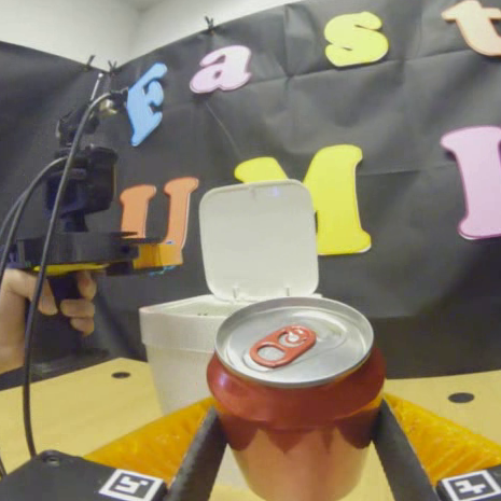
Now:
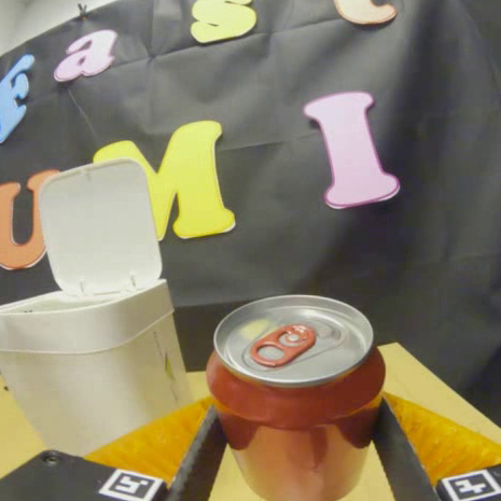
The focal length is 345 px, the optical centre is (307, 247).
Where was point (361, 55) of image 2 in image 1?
[491, 87]
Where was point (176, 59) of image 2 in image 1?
[313, 81]
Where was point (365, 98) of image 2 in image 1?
[499, 133]
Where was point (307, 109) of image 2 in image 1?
[444, 140]
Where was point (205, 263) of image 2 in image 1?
[340, 280]
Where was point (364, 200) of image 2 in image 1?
[495, 234]
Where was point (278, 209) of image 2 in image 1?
[413, 235]
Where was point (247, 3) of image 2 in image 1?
[377, 28]
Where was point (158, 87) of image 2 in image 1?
[298, 108]
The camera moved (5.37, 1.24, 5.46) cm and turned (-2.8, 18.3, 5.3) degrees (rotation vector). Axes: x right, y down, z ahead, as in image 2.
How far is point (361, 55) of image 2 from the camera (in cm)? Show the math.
In image 1: (491, 87)
Lens distortion: too large to triangulate
Depth ≈ 73.6 cm
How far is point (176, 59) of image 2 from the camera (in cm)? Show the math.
In image 1: (313, 81)
Lens distortion: too large to triangulate
Depth ≈ 78.0 cm
